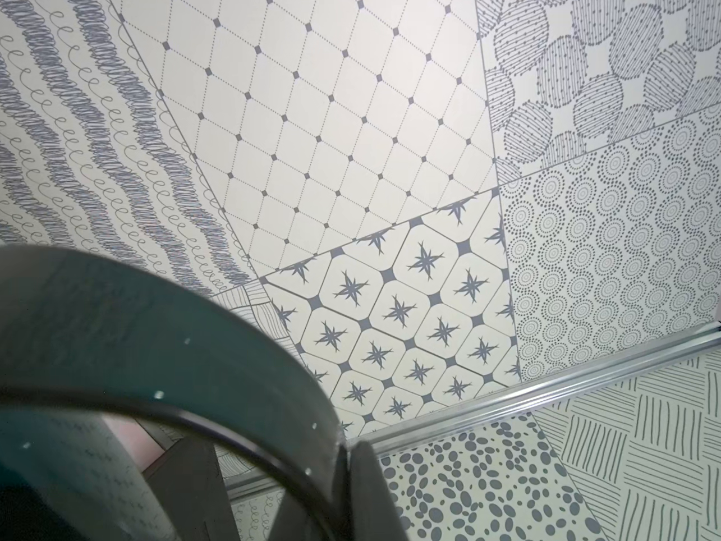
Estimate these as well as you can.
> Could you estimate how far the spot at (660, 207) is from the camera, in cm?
About 56.1 cm.
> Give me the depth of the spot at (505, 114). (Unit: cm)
45.0 cm from the camera.
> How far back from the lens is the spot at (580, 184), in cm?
The depth is 51.7 cm.
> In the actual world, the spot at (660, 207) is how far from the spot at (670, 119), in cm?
The distance is about 12.2 cm.
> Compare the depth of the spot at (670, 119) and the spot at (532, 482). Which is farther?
The spot at (532, 482) sits farther back.
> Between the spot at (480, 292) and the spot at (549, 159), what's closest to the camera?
The nearer one is the spot at (549, 159).
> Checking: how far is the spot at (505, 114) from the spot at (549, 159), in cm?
The distance is about 8.8 cm.
